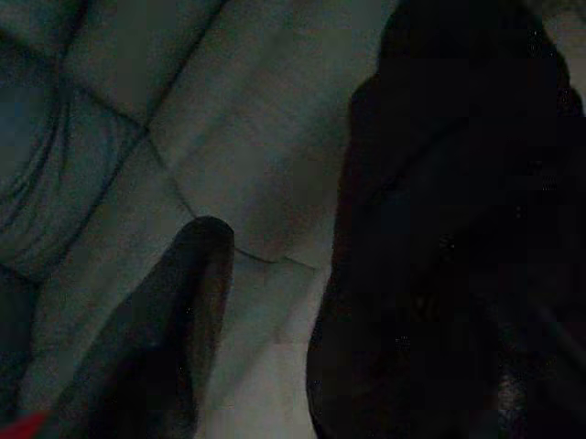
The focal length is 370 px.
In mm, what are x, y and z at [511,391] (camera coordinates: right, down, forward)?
(39, 31, 66)

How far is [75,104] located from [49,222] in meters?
0.278

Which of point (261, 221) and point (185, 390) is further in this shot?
point (261, 221)

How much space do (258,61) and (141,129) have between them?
0.399 m

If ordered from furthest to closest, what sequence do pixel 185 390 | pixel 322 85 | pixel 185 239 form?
pixel 322 85, pixel 185 239, pixel 185 390

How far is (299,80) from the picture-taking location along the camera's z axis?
53.8cm

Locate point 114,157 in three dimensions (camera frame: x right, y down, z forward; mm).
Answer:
(-422, -147, 868)

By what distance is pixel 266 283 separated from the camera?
65.6 cm

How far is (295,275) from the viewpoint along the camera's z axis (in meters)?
0.733

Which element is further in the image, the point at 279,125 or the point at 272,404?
the point at 272,404

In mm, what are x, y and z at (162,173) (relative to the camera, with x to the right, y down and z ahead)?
(-249, -89, 700)

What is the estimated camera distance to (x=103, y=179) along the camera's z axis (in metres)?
0.866

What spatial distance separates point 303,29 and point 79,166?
23.85 inches

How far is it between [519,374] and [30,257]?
1046 mm

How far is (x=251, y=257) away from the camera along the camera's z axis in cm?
58.3

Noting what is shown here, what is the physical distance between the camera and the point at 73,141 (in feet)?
2.759

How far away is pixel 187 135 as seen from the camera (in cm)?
69.3

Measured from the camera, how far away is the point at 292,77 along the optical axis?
54.6 centimetres

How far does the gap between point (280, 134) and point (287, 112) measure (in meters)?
0.034

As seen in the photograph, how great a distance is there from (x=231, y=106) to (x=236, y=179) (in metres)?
0.153

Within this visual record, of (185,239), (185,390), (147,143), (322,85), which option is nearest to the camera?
(185,390)

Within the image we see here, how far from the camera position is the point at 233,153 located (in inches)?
22.40
